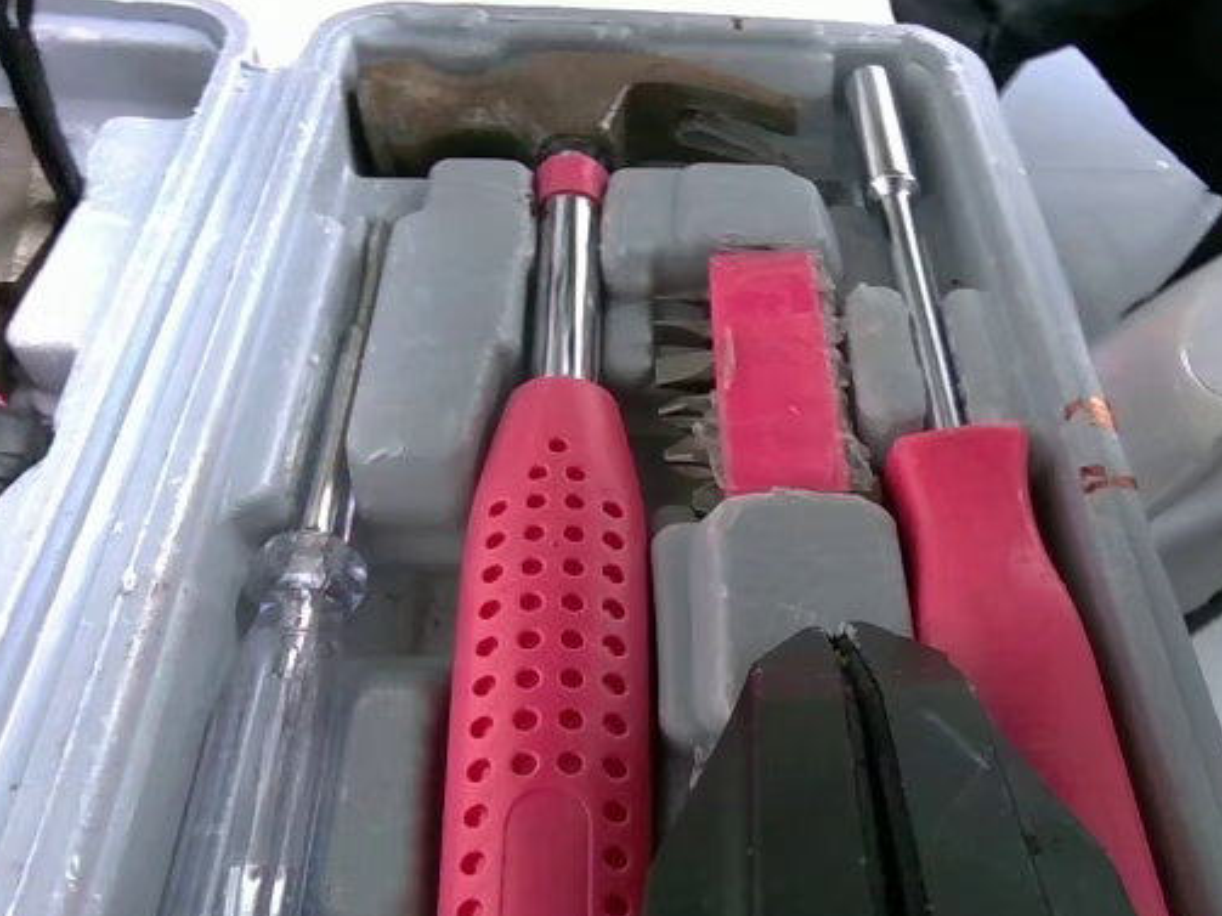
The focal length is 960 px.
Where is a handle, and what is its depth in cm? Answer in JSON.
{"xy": [542, 873], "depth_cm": 9.1}
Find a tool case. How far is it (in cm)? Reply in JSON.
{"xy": [180, 321], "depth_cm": 11.8}
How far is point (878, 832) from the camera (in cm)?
6.6
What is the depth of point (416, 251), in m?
0.132
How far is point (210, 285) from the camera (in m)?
0.122
